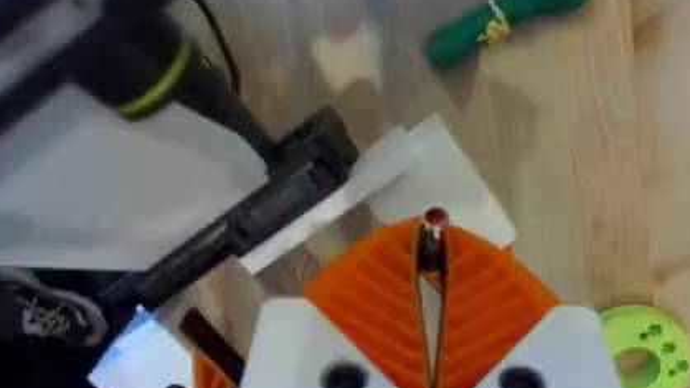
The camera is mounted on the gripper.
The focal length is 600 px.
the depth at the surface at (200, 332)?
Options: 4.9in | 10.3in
10.3in

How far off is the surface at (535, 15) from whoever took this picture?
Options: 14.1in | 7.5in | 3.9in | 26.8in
14.1in

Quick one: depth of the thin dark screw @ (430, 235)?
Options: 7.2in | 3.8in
7.2in

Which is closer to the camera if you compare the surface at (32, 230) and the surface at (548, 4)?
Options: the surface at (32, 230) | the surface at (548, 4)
the surface at (32, 230)

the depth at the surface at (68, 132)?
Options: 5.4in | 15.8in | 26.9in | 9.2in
5.4in

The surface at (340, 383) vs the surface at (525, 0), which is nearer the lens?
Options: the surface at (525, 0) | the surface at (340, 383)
the surface at (340, 383)

